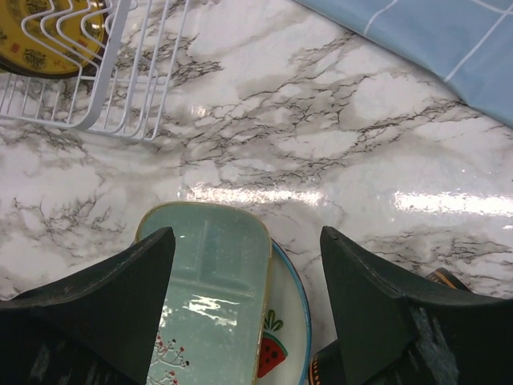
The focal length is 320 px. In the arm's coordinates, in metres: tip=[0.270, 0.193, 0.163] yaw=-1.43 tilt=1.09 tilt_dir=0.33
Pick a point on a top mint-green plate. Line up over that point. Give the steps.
Top mint-green plate: at (207, 344)
Going straight down, the gripper lands at: (309, 243)
Offset right in the picture ≈ -0.088 m
Offset up in the picture ≈ -0.087 m
Picture right, in the arm's axes = (cos(yaw), sin(yaw)) = (cos(-1.43), sin(-1.43)) = (0.140, -0.990)
Picture up, in the arm's axes = (-sin(yaw), cos(yaw)) = (0.990, 0.140)
Move = offset right * picture right + offset up * picture up = -0.088 * (0.140, -0.990) + (-0.087) * (0.990, 0.140) = (-0.098, 0.075) m
Goal = tip + move = (0.270, 0.193) + (-0.098, 0.075) = (0.172, 0.268) m
Distance to move = sqrt((-0.098)^2 + 0.075^2) = 0.123 m
Lined up to begin with (within 0.02 m)? 0.123 >= 0.02, so no
